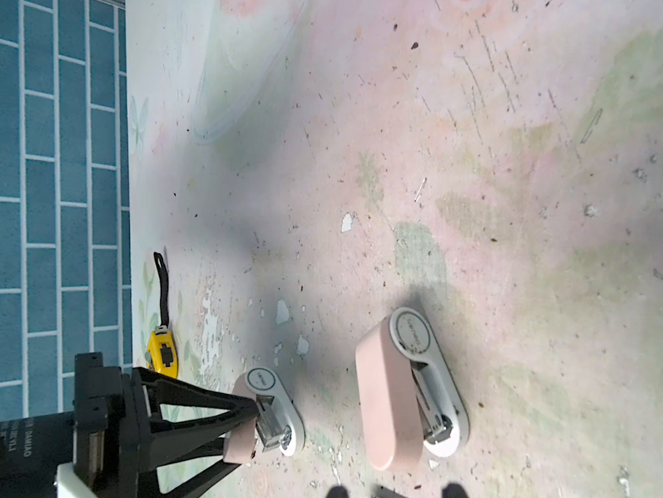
I'd like to know the width of the small pink-and-white stapler located at (414, 410). I need it in m. Just the number.

0.044

How far into the scene is the small pink-and-white stapler located at (414, 410), counting from the camera in m? Just the number.

0.182

